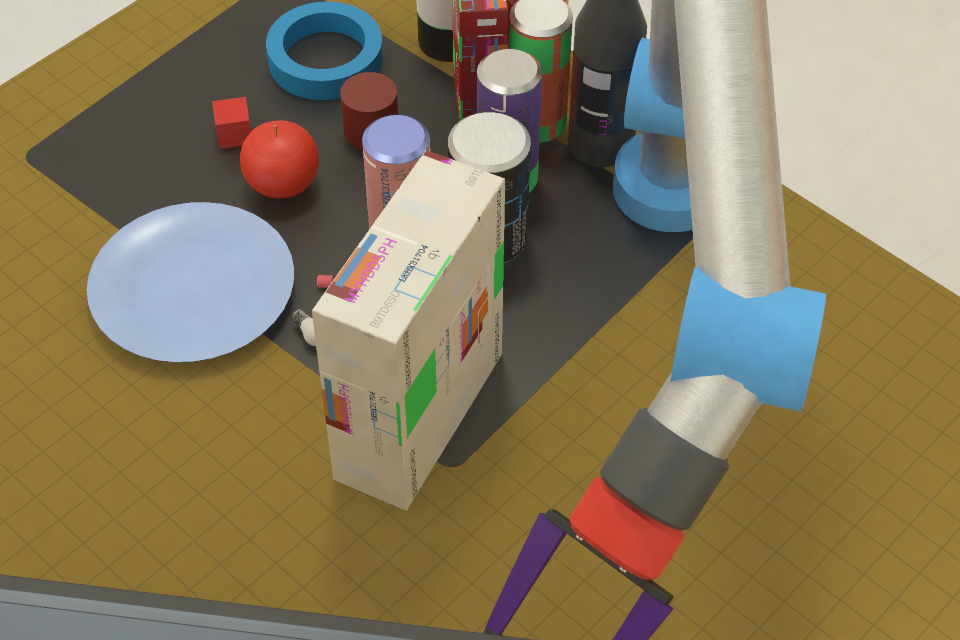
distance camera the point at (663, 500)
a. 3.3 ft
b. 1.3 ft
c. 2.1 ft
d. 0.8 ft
a.
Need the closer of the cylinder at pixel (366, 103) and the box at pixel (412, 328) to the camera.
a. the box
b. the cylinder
a.
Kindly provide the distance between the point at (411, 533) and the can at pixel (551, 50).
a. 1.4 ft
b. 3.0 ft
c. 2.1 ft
a.
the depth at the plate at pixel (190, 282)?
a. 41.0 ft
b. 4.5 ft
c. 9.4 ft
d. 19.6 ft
b.
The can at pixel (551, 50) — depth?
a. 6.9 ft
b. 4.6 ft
b.
